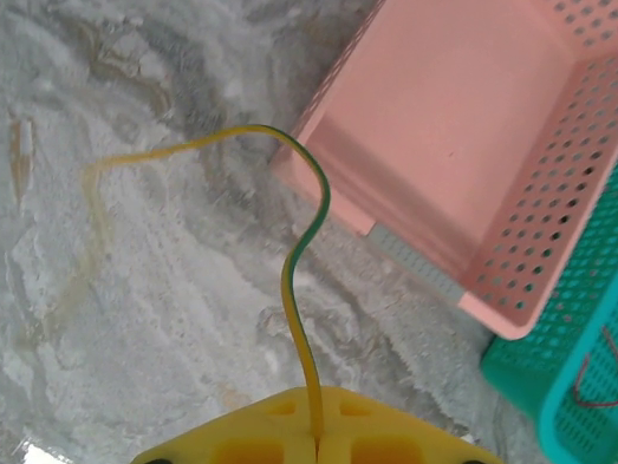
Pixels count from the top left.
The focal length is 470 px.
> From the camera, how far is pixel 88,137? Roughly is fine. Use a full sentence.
Pixel 88,137 is at a depth of 29 cm.
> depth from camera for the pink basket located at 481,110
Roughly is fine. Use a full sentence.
The pink basket located at 481,110 sits 40 cm from the camera.
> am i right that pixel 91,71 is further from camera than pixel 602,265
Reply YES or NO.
NO.
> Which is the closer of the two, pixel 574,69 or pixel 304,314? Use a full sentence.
Between pixel 574,69 and pixel 304,314, the lens is nearest to pixel 304,314.
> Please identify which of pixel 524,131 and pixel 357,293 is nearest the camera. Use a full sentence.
Looking at pixel 524,131 and pixel 357,293, the camera sits closer to pixel 357,293.
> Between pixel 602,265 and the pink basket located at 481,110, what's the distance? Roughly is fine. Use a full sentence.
Pixel 602,265 and the pink basket located at 481,110 are 16 cm apart.
